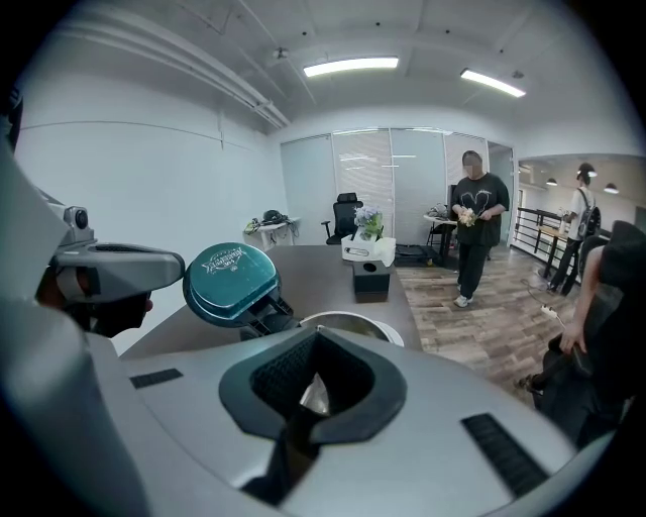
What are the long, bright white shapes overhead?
Ceiling lights
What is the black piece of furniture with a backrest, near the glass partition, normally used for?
Sitting on
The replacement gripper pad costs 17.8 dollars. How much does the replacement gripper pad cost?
The replacement gripper pad costs 17.8 dollars.
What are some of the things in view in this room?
People, a table, an office chair, flowers, ceiling lights
Tell me how far into the scene the spot at (430, 228) sits, measured from the camera. (in cm) No need to be exact.
Somewhere near 266 centimetres.
Say the depth of the spot at (305, 167). (in cm) No need to be exact.
281 centimetres, roughly.
Tell which is farther away: the point at (229, 283) or the spot at (246, 171).
The spot at (246, 171) is farther.
As seen in the photo, which lies farther from the camera: the spot at (193, 153) or the spot at (227, 216)?
The spot at (227, 216) is the farther one.
